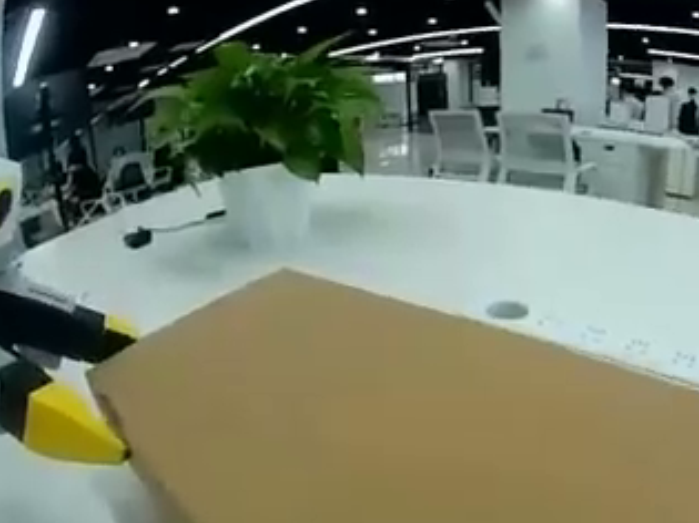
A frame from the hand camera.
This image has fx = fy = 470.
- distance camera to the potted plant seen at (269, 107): 65 centimeters.
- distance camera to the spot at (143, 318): 55 centimeters.
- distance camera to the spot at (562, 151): 258 centimeters.
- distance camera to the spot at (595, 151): 266 centimeters.
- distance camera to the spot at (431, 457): 13 centimeters.
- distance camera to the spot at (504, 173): 281 centimeters.
